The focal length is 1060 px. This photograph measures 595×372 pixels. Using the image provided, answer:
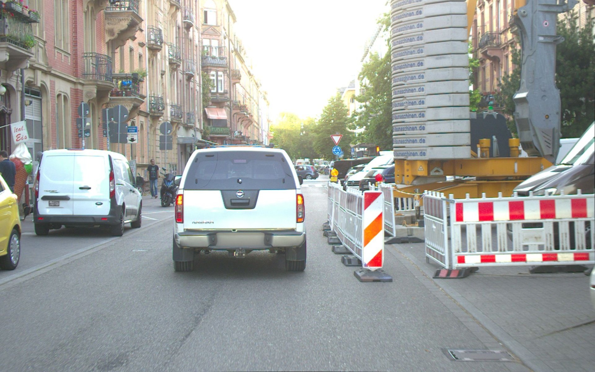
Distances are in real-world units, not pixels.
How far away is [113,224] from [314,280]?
30.4 feet

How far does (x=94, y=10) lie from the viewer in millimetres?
38639

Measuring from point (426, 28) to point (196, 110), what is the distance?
5031 centimetres

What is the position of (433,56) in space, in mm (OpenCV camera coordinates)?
(2913, -2635, 22467)

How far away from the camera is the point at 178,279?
14.2 meters

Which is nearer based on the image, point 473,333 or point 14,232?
point 473,333

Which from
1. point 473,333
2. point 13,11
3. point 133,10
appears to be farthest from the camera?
point 133,10

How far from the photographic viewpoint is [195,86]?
71.9 m

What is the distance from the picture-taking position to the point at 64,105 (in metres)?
34.4

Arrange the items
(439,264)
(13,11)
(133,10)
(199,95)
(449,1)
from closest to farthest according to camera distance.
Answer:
(439,264) < (449,1) < (13,11) < (133,10) < (199,95)

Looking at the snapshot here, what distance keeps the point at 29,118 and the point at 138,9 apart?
46.6 feet

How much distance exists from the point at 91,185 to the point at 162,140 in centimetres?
3584

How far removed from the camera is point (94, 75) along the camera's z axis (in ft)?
126

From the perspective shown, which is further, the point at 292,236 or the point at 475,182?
the point at 475,182

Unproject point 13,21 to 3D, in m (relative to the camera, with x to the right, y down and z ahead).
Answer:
(-7.08, -4.02, 26.66)

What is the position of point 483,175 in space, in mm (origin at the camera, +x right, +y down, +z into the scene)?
(4108, -138, 23203)

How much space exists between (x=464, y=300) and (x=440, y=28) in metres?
11.1

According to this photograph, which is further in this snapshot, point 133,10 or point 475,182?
point 133,10

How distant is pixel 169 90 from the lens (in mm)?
59022

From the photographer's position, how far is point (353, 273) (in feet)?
48.9

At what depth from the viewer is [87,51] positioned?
37688 millimetres

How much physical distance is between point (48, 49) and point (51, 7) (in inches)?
66.3

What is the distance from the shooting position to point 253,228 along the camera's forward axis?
13.9 metres
